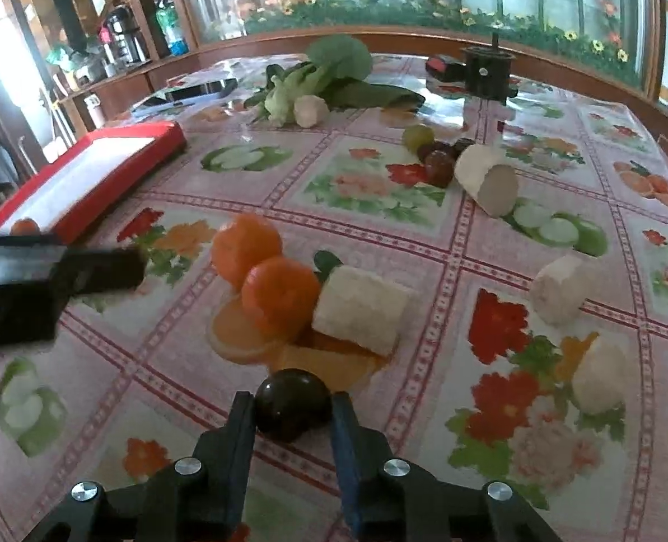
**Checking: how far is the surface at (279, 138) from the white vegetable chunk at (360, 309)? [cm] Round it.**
about 22 centimeters

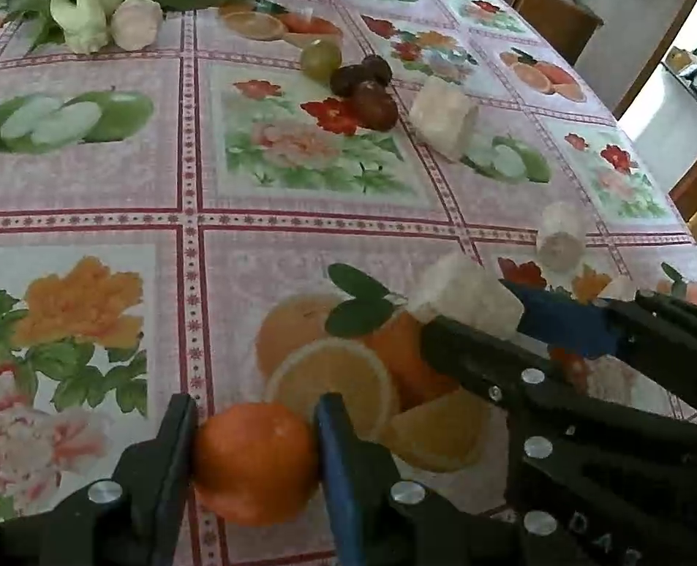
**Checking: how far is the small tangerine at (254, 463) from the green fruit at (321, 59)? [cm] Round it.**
about 21 centimeters

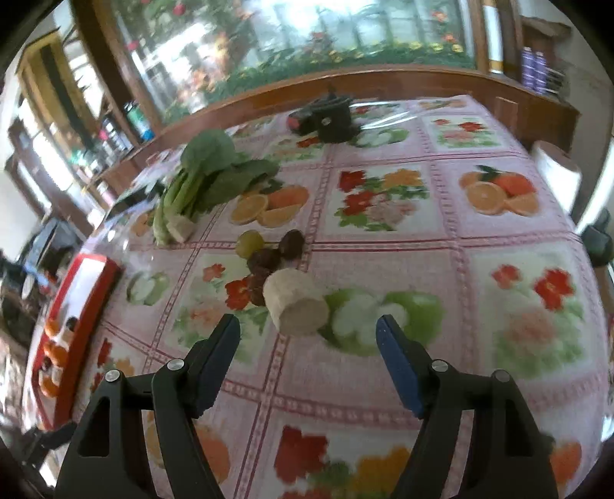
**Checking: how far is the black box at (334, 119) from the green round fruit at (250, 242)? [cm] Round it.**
about 20 centimeters

